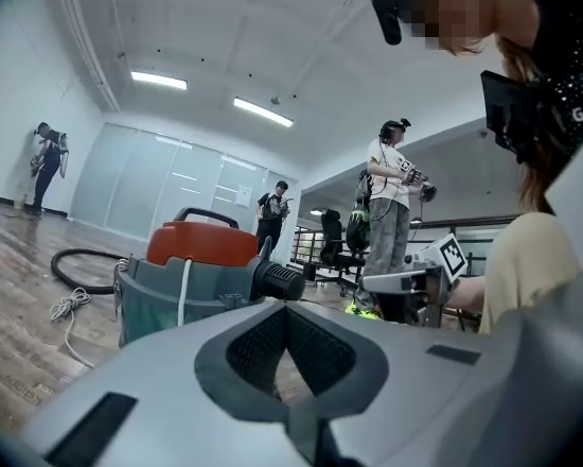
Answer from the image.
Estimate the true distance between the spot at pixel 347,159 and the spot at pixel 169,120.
Looks like 434.5 centimeters.
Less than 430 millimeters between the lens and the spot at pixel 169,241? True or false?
true
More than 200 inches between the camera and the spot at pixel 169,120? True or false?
false
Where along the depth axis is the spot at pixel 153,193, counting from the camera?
Maybe 271.4 centimeters.
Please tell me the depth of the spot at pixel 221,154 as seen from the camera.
About 341.6 centimeters from the camera.
